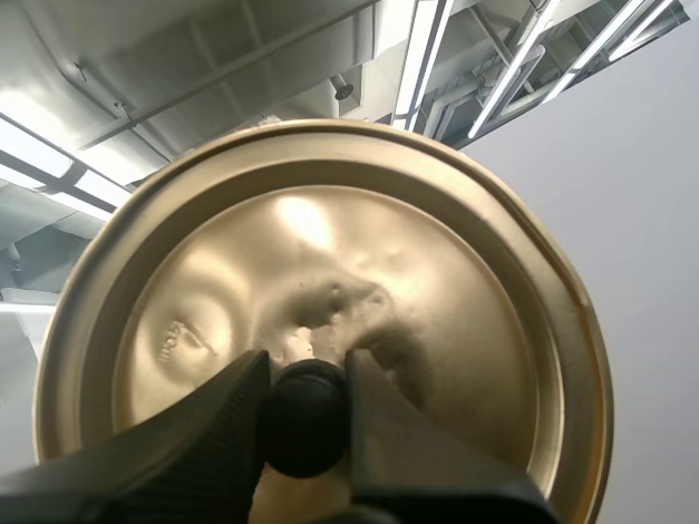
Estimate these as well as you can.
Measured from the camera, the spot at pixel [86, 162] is 1.21 m away.
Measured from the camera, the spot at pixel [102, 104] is 1.18 m away.
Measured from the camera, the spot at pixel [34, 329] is 2.03 m away.
